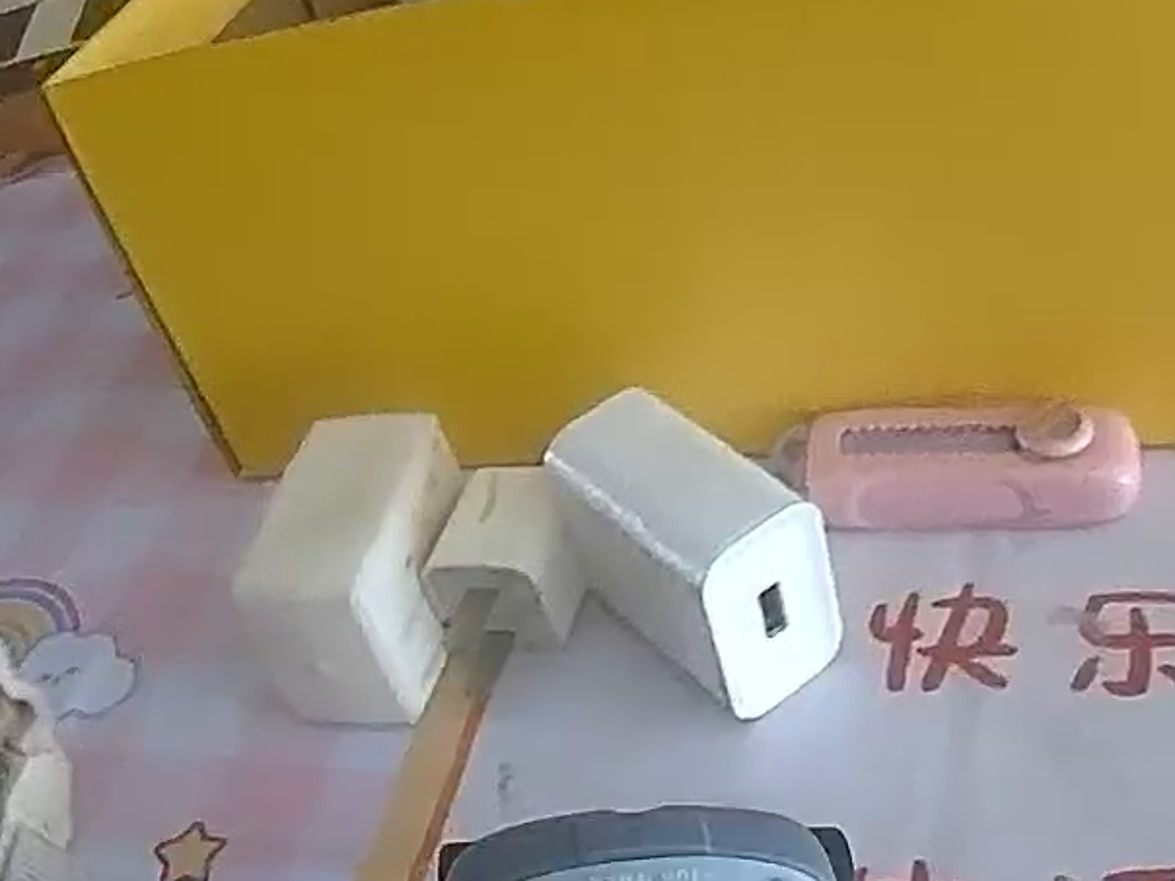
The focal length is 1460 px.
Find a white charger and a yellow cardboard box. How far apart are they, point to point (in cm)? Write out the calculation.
White charger: at (711, 559), depth: about 24.5 cm
Yellow cardboard box: at (775, 172), depth: about 26.2 cm
Difference in the image plane: about 7.6 cm
Depth difference = 26.2 - 24.5 = 1.7 cm
Total distance = sqrt(difference in the image plane^2 + depth difference^2) = sqrt(7.6^2 + 1.7^2) = 7.8 cm
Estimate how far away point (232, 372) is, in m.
0.334
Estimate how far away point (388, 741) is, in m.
0.292
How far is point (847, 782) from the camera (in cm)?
25.9
